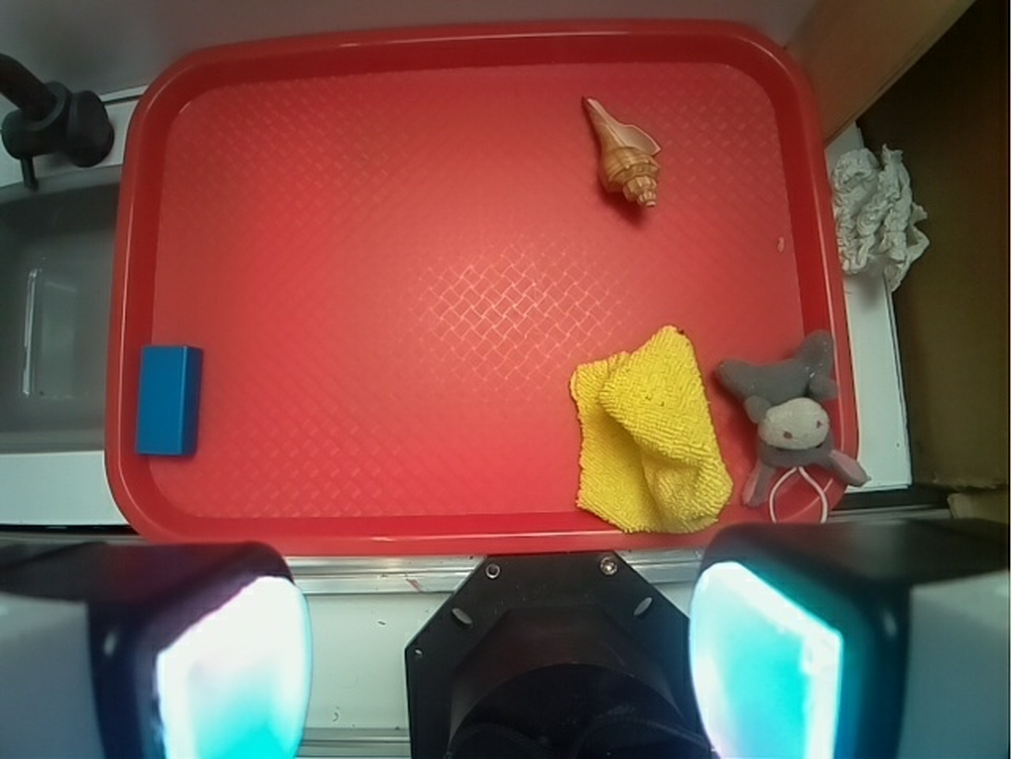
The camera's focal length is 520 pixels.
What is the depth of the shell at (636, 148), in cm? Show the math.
True size ≈ 3.4 cm
Edge pixels: (599, 157), (657, 144)
Size in the image = √((657 - 599)² + (157 - 144)²) = 59 px
Depth = focal length · true size / size in the image = 520 · 3.4 / 59 = 30.0 cm
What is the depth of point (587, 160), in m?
0.301
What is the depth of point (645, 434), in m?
0.229
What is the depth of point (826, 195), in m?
0.282
